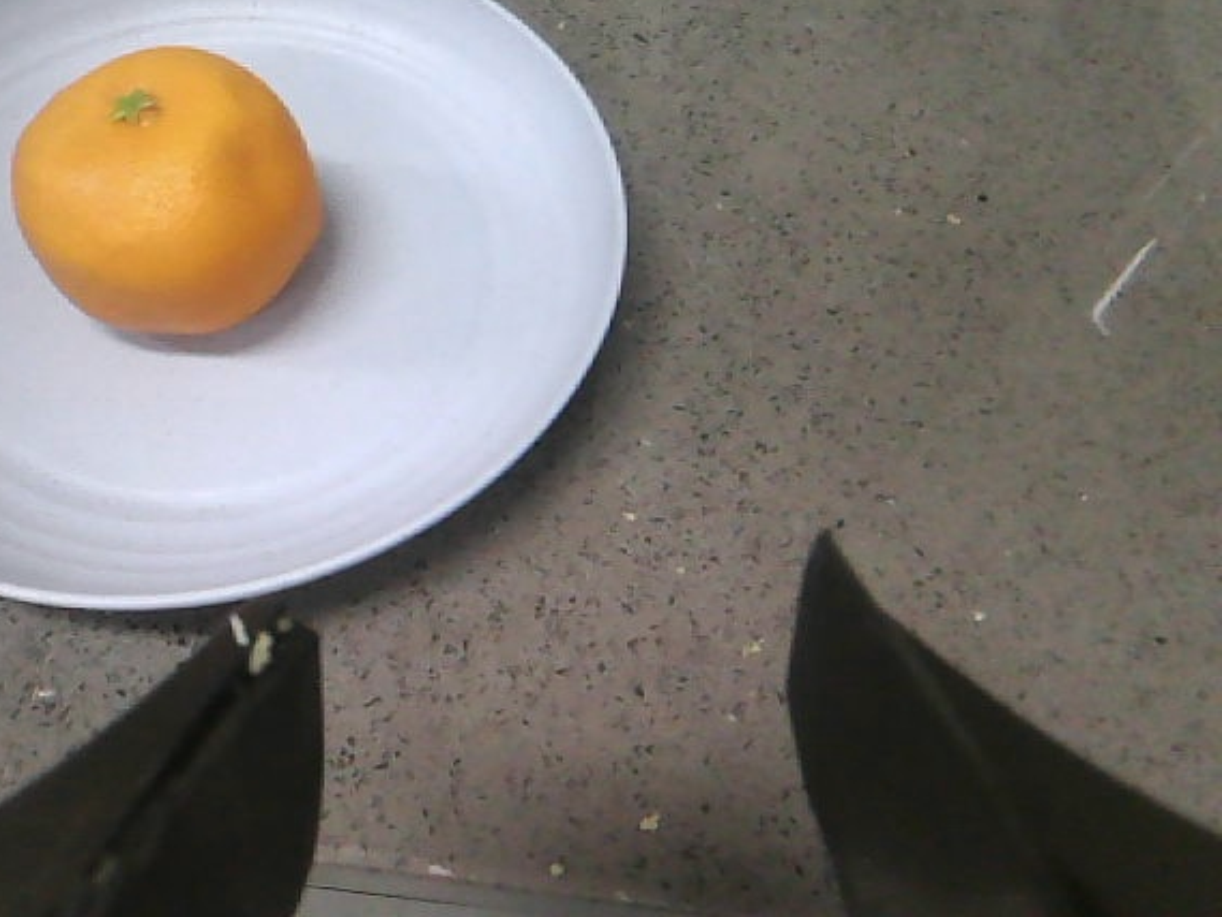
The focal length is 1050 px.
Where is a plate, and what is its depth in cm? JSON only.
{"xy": [41, 456], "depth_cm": 27.2}
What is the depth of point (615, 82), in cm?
36.0
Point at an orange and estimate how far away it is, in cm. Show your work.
Position in the image: (164, 187)
Endpoints: (45, 269), (294, 120)
Size in the image = √((294 - 45)² + (269 - 120)²) = 290 px
Actual size ≈ 7.1 cm
Distance from the camera = focal length × actual size / size in the image = 1050 × 7.1 / 290 = 25.7 cm
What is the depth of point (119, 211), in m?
0.247
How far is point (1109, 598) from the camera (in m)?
0.268
